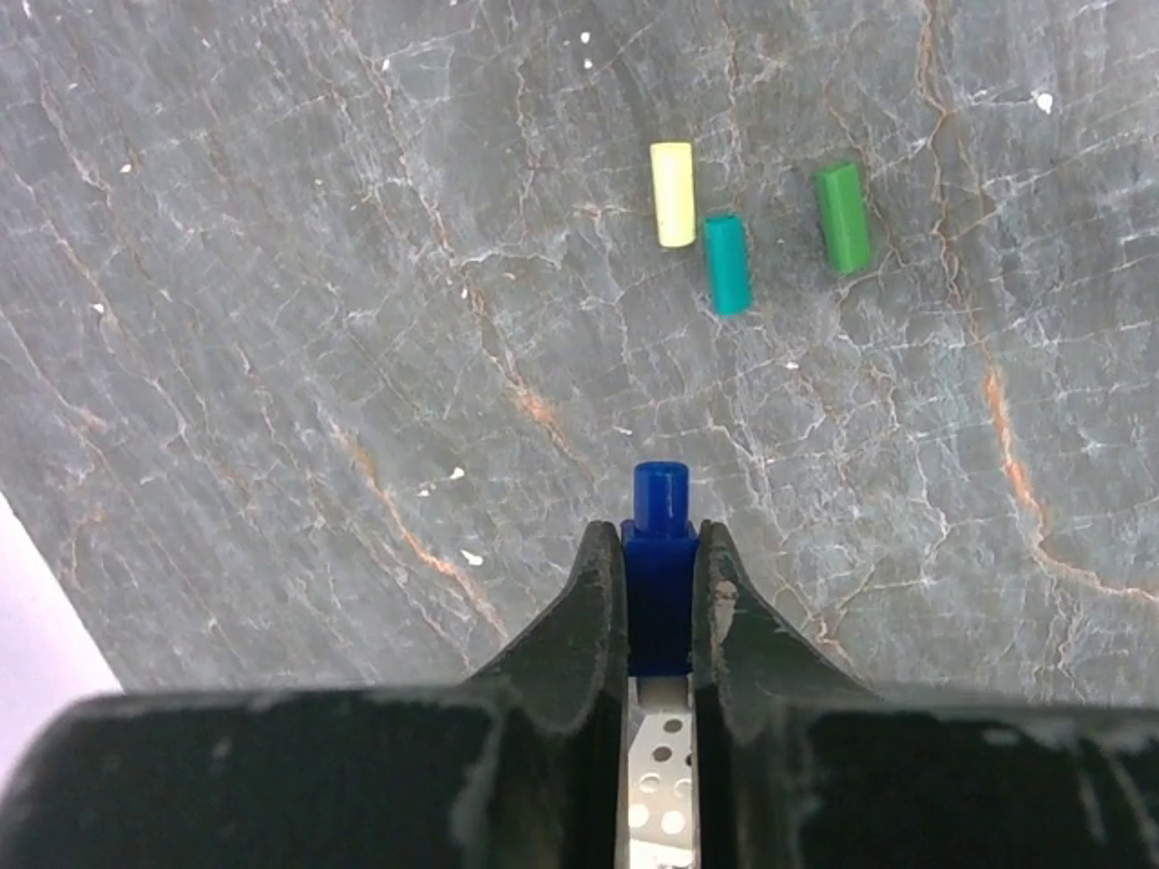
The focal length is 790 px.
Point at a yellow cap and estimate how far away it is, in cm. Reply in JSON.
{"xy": [667, 152], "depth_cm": 23.9}
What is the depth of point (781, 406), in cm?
27.7
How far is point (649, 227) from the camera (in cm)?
25.9
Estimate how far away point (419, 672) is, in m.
0.42
